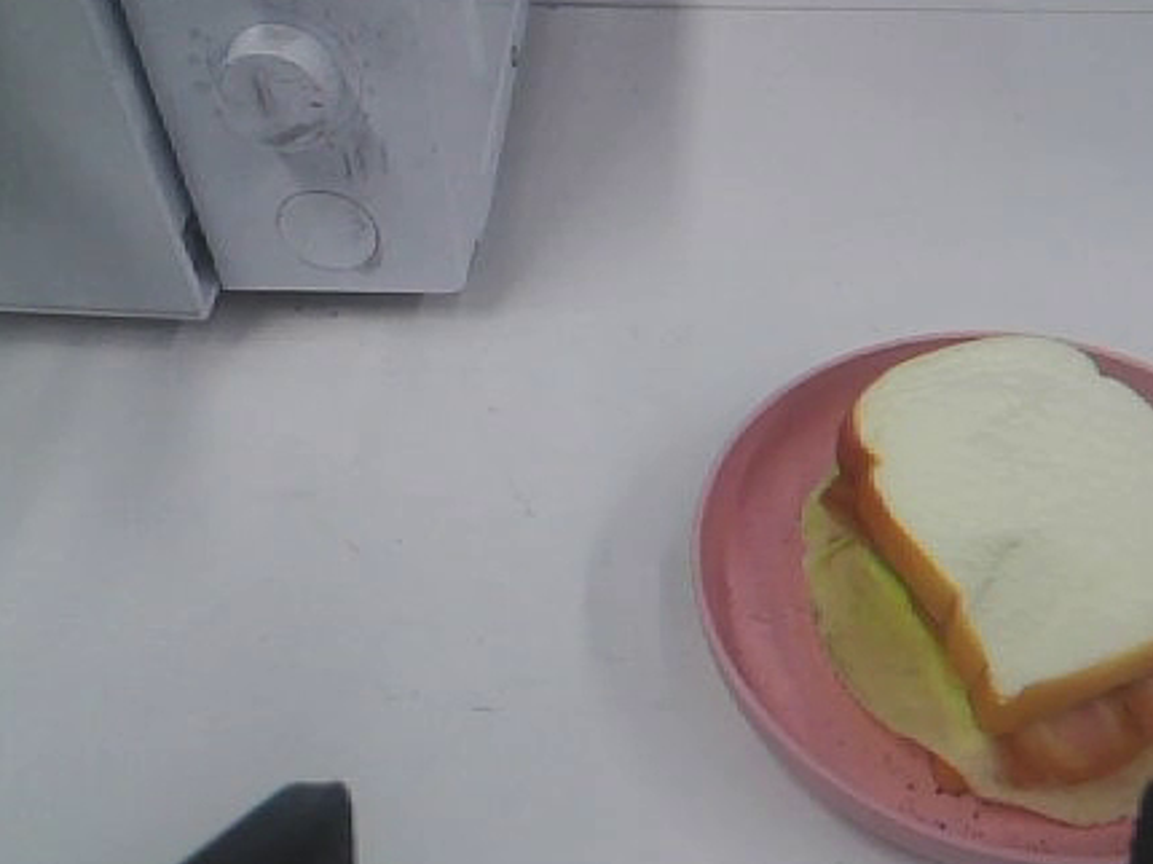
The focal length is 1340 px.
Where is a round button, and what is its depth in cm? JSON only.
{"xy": [325, 226], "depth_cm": 49.1}
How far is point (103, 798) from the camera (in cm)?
39.6
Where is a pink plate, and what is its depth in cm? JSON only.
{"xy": [872, 776], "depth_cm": 39.5}
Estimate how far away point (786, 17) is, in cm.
68.1
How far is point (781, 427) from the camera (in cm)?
46.4
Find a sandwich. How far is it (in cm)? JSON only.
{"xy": [1047, 597], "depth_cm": 38.3}
